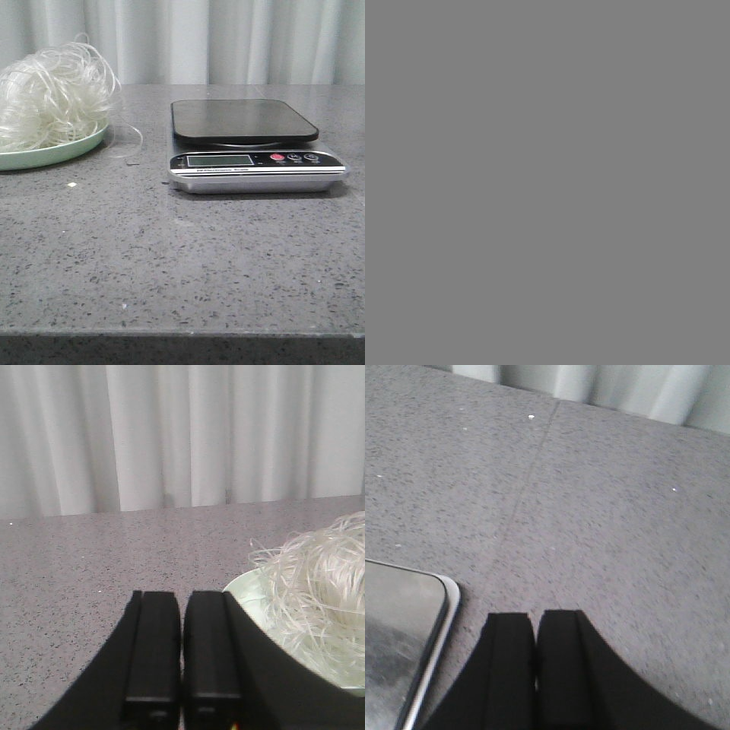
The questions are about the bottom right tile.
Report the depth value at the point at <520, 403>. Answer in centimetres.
It's 48.5 centimetres away.
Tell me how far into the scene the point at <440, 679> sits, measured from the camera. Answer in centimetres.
30.2 centimetres or so.
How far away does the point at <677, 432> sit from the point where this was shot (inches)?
19.2 inches, roughly.
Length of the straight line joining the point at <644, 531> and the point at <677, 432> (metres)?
Straight line: 0.167 metres.
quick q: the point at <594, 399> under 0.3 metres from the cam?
no
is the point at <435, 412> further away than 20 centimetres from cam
yes
